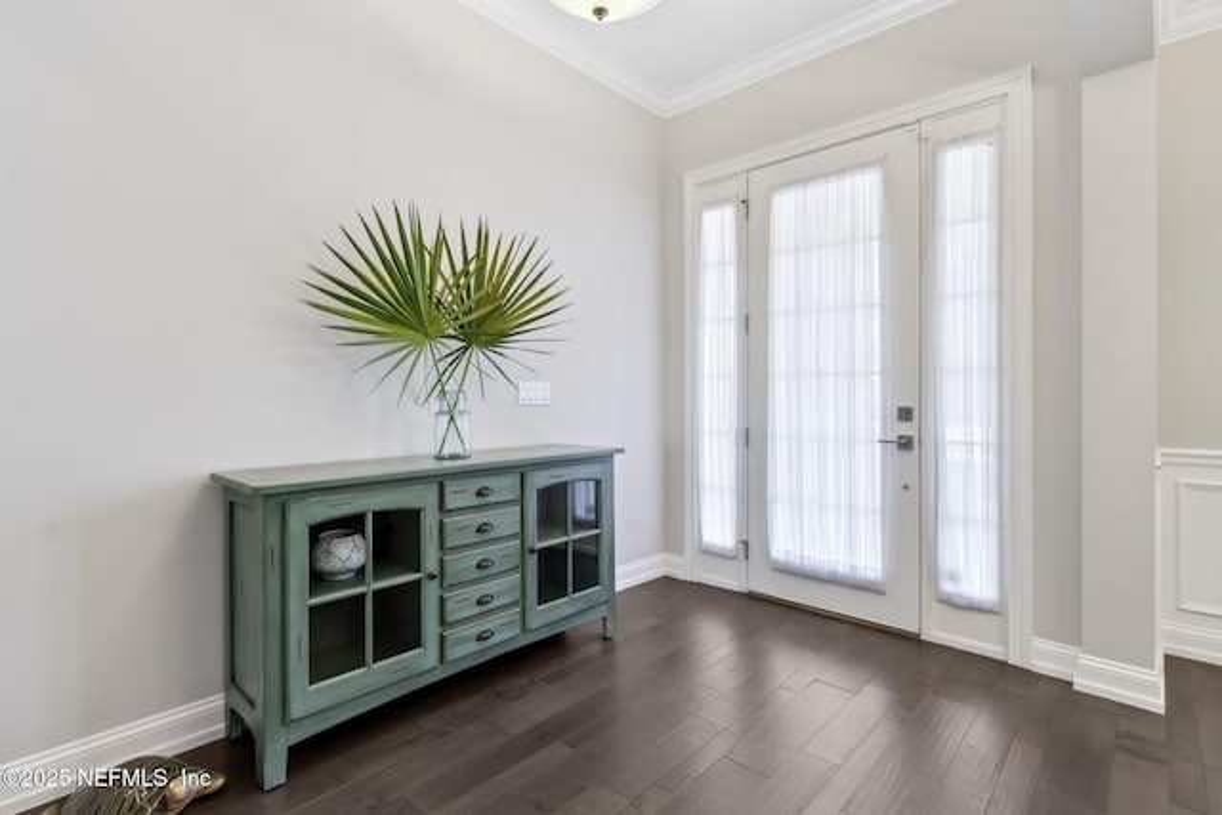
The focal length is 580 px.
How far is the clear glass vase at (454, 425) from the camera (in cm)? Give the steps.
Endpoints: (451, 391), (452, 459)
Real span: about 29.3 cm
Apparent span = sqrt((452 - 451)^2 + (459 - 391)^2) = 68 px
Depth = focal length * real span / apparent span = 580 * 29.3 / 68 = 249.9 cm
